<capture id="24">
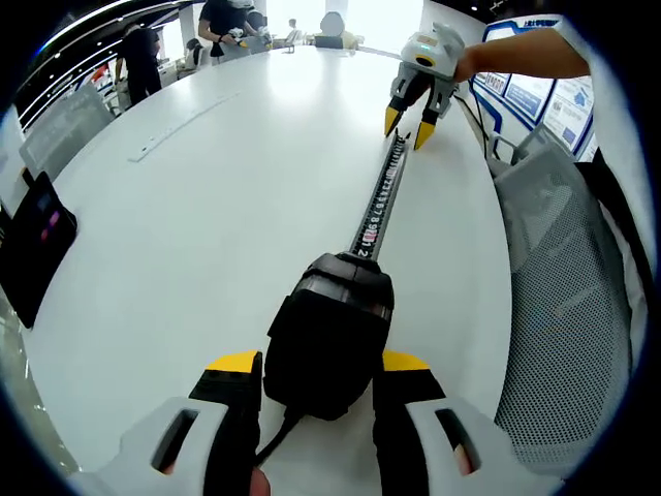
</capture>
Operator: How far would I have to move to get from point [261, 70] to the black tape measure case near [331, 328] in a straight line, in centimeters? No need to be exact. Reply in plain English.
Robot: A string stretched from point [261, 70] to the black tape measure case near [331, 328] would measure 91 cm.
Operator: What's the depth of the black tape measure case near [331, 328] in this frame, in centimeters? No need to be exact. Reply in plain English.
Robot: From the lens, the black tape measure case near [331, 328] is about 7 cm away.
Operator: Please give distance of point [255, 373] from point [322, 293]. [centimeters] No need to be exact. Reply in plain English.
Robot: The segment joining point [255, 373] and point [322, 293] has a length of 5 cm.
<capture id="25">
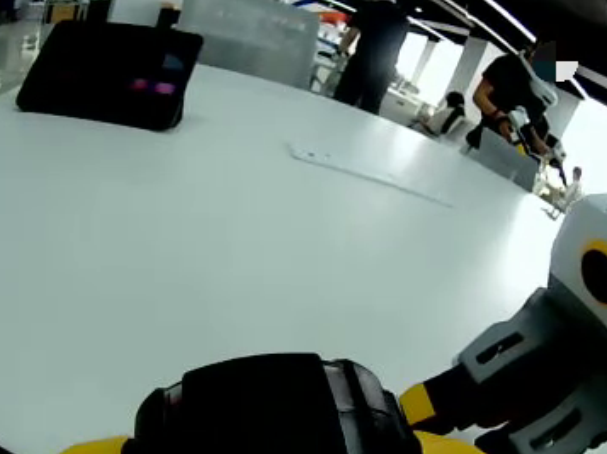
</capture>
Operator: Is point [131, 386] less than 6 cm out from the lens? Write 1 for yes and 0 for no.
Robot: 0
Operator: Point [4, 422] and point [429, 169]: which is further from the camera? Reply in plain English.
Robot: Between point [4, 422] and point [429, 169], the one lying at greater depth is point [429, 169].
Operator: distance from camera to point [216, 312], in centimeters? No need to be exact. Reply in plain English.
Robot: In camera coordinates, point [216, 312] has a depth of 21 cm.
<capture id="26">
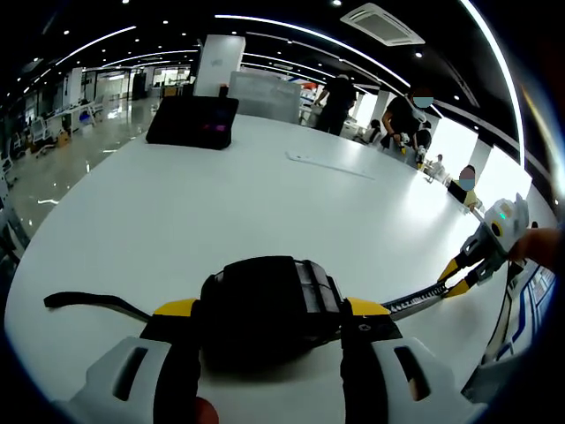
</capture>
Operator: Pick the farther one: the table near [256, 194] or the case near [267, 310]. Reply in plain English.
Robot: Ranking the table near [256, 194] and the case near [267, 310] by depth, the farther comes out as the table.
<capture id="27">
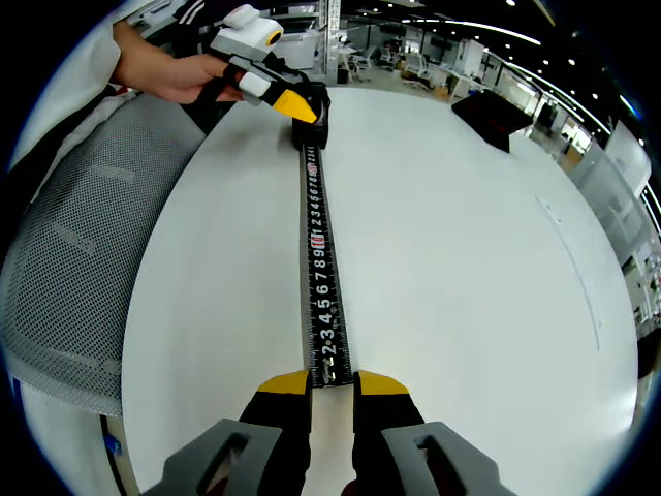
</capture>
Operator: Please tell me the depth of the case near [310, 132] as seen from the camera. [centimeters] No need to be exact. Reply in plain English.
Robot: The camera is separated from the case near [310, 132] by 23 cm.
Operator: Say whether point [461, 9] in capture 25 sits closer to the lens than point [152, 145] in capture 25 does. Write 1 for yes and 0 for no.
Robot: 0
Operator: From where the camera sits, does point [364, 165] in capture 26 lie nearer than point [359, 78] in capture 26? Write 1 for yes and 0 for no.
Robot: 1
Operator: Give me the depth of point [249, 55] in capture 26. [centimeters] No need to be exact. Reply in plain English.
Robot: From the lens, point [249, 55] in capture 26 is about 450 cm away.
